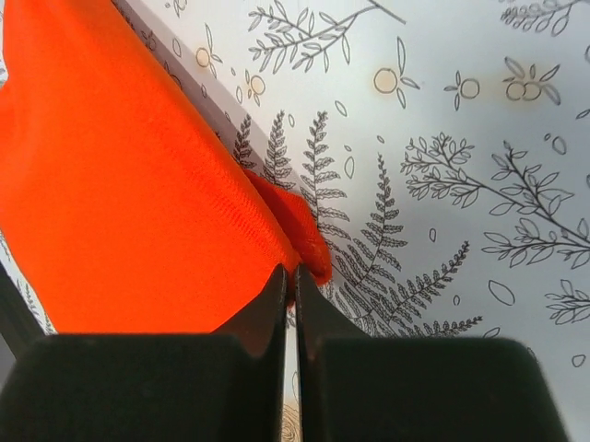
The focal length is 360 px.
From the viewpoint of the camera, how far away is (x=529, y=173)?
110 millimetres

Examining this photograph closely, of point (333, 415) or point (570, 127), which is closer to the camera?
point (333, 415)

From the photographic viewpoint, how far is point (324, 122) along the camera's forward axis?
0.142 m

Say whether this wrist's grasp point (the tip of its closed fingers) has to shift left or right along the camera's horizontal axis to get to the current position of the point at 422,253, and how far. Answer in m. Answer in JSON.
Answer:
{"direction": "right", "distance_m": 0.049}

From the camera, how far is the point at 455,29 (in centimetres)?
11.0

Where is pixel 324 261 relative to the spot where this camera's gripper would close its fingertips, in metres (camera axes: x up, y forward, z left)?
(0.004, 0.006, -0.014)

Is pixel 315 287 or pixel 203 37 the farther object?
pixel 203 37

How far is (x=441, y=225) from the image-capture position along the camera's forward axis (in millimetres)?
128

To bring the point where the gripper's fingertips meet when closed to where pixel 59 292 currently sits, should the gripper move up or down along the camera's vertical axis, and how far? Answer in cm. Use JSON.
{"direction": "down", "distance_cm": 3.1}

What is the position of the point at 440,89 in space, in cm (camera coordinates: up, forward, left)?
(4.4, 11.7, -4.7)

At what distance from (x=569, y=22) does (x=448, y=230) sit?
67 mm

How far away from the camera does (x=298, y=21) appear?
5.38 inches

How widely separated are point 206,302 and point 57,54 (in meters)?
0.160

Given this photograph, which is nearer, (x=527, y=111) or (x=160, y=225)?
(x=527, y=111)

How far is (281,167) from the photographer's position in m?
0.158

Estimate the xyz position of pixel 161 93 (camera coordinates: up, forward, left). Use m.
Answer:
(0.060, 0.164, 0.061)

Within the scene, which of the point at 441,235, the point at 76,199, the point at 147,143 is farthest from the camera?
the point at 76,199

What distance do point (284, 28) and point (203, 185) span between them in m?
0.075

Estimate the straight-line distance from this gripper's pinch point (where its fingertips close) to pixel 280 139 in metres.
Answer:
0.056

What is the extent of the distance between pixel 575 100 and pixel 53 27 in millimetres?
240

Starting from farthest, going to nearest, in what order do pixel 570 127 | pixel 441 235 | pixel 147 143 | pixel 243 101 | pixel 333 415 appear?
pixel 147 143, pixel 243 101, pixel 441 235, pixel 570 127, pixel 333 415

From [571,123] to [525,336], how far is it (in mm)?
70

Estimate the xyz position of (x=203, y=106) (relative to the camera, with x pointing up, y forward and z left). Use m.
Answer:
(0.057, 0.173, 0.044)

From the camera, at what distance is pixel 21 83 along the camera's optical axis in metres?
0.224

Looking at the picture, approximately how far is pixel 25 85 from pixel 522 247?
281mm

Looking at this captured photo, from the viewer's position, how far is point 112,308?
0.238 meters

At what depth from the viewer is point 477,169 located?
0.117m
